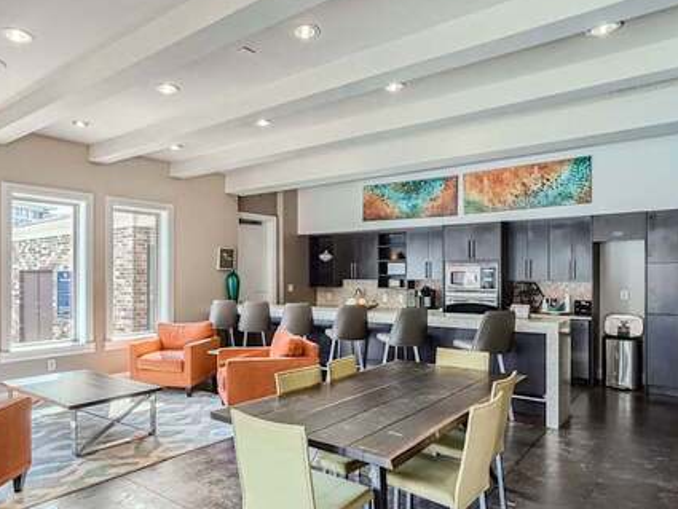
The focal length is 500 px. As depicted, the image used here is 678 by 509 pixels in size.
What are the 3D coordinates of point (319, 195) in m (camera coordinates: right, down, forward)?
(-0.36, -1.00, 8.70)

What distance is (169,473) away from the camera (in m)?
3.25

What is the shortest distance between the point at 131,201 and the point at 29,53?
299cm

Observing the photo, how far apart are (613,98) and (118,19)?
4.25 m

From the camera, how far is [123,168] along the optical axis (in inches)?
245

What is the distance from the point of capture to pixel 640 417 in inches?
206

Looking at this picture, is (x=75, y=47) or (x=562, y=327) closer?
(x=75, y=47)

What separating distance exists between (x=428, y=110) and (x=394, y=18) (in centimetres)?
165

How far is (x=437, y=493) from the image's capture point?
7.33ft

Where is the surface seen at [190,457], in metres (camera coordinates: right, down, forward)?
(-1.11, 1.51, 3.57)

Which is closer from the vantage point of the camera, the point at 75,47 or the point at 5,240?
the point at 75,47

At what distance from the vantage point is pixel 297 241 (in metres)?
8.90

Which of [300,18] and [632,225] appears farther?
[632,225]

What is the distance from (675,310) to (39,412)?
6904 millimetres

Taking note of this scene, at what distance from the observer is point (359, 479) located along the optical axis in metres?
3.32

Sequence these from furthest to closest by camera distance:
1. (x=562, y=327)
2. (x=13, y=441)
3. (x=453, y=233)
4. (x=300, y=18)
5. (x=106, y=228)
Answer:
(x=453, y=233) → (x=106, y=228) → (x=562, y=327) → (x=300, y=18) → (x=13, y=441)

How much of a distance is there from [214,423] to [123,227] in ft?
10.5

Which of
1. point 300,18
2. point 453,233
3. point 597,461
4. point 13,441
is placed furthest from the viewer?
point 453,233

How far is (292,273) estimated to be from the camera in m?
8.67

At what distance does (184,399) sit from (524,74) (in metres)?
4.40

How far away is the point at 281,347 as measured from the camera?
4.94m

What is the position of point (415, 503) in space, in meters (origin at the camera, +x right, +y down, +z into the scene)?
(0.46, 1.52, 3.09)

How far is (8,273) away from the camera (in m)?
5.00
